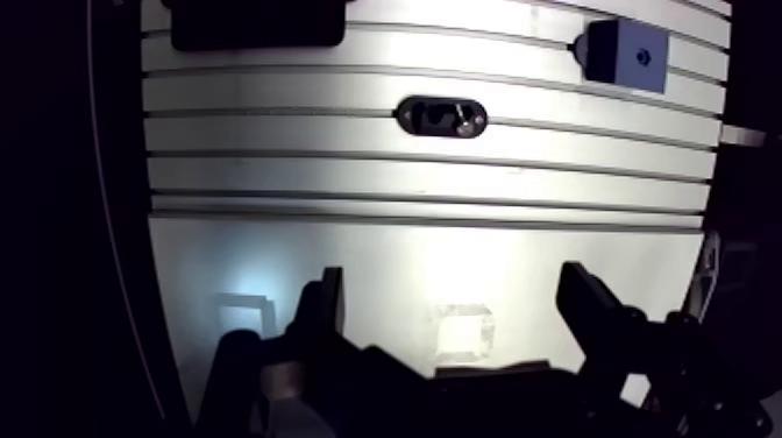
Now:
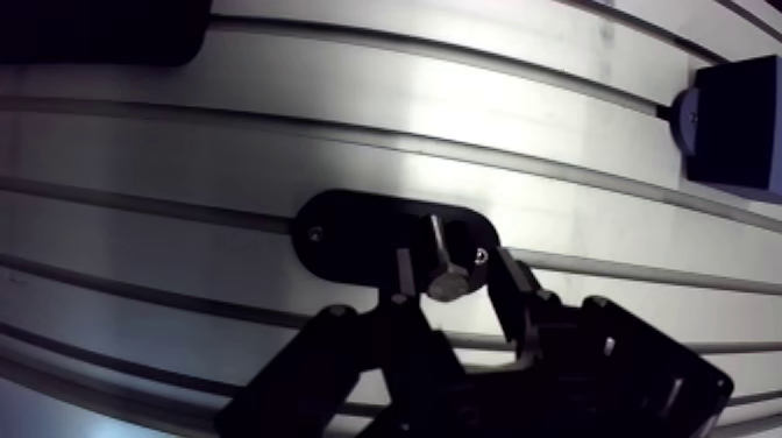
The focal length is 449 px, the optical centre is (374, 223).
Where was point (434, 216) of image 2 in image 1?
[457, 104]
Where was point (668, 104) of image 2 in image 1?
[571, 42]
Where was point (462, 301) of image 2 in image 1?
[474, 141]
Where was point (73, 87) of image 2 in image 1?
[273, 58]
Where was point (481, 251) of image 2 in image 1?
[479, 118]
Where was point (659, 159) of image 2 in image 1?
[569, 70]
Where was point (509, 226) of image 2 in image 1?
[493, 107]
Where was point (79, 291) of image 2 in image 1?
[285, 160]
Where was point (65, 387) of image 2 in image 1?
[273, 216]
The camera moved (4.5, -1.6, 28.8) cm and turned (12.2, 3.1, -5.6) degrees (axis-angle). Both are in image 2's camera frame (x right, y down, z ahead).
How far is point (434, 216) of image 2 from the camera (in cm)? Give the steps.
In image 1: (457, 104)
Lens distortion: small
Without the rotation = (457, 104) rotated by (-12.2, -3.1, 5.6) degrees = (436, 210)
Disparity in y = 210 - 216 = -6 px, too small to triangulate
Depth by eye ≈ 21.2 cm
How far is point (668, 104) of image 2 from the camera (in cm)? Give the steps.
In image 1: (571, 42)
Lens distortion: too large to triangulate
Depth by eye ≈ 22.3 cm
